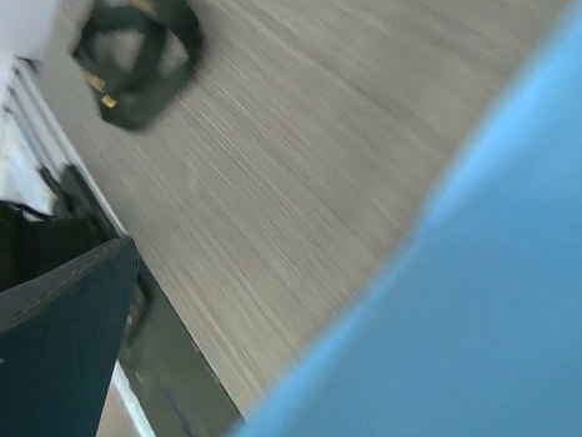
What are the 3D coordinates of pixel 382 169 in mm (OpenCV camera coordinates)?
(48, -26, 255)

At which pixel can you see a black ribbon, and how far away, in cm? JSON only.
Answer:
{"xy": [179, 24], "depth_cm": 33.0}

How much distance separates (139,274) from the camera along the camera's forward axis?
0.426 meters

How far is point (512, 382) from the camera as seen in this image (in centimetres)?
9.0

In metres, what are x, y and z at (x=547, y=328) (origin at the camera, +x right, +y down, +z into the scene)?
(0.044, 0.019, 0.085)

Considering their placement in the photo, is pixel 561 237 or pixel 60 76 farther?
pixel 60 76

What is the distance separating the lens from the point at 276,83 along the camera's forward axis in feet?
0.994

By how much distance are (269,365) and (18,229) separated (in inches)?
8.94

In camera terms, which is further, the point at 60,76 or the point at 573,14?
the point at 60,76

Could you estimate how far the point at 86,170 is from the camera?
48.7 centimetres

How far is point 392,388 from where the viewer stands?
257 millimetres

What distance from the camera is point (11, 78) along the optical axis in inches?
24.21

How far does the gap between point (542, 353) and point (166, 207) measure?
346mm

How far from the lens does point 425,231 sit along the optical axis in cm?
24.0

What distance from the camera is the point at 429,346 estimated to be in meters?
0.240

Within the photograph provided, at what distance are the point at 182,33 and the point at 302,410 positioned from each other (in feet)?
0.849

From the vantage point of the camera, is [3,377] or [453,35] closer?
[3,377]

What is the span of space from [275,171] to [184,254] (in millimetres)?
118
